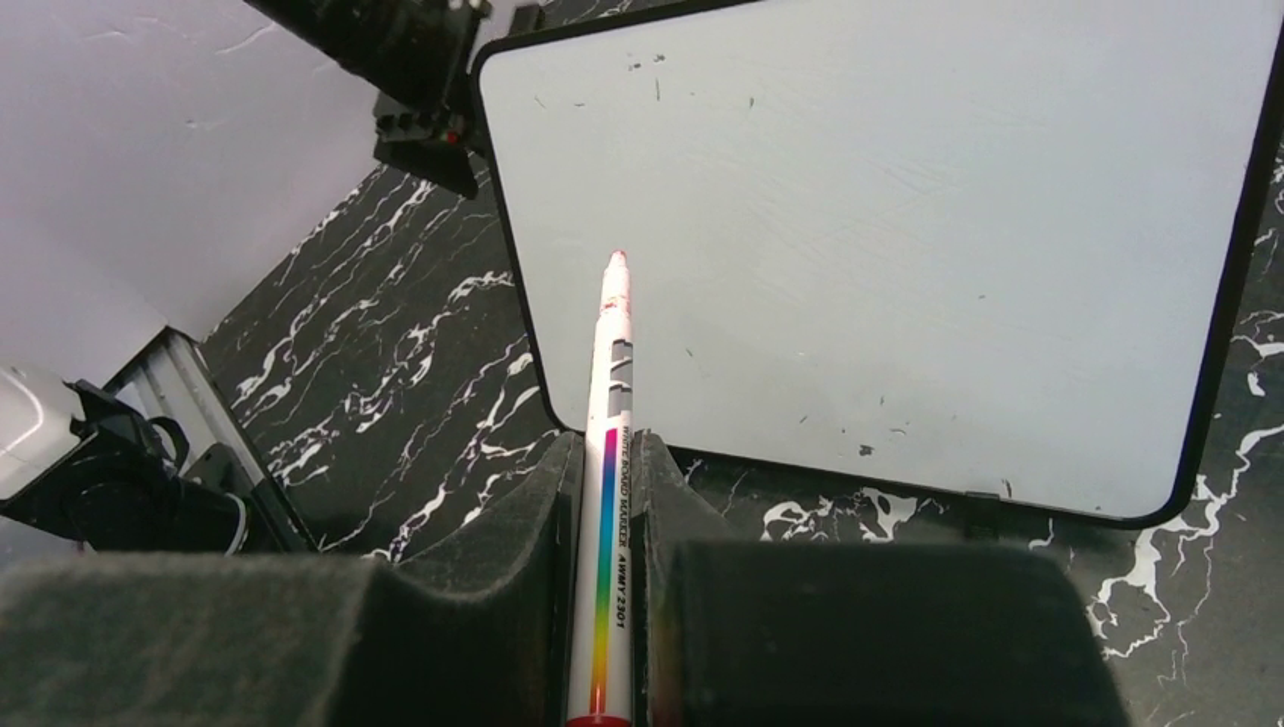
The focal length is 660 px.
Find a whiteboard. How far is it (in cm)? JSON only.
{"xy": [912, 188], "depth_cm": 23.7}
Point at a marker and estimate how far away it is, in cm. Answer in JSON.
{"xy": [600, 692], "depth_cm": 9.4}
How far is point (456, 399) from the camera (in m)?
0.466
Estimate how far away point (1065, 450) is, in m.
0.251
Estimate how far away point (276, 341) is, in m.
0.591
